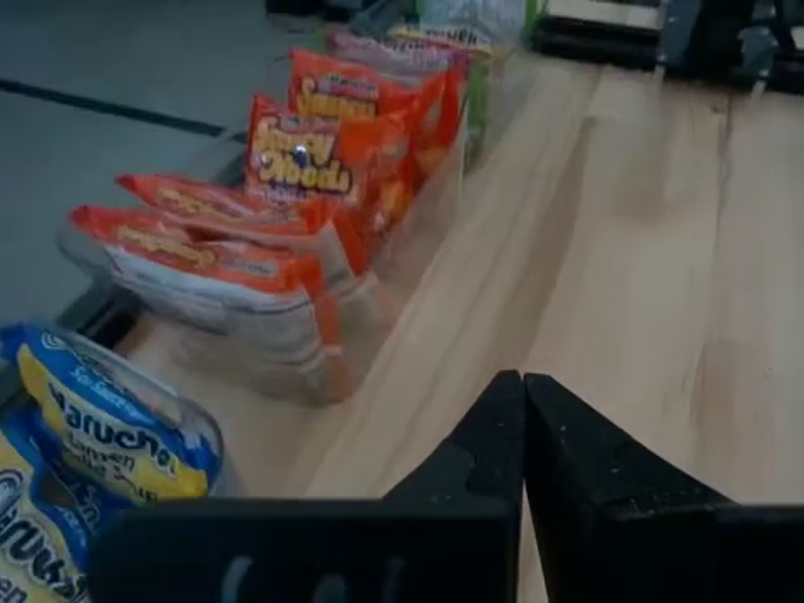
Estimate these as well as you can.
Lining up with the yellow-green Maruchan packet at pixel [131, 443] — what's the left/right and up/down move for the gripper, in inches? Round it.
left by 6 inches; down by 3 inches
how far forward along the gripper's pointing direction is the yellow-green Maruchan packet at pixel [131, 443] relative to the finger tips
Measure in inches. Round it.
approx. 4 inches
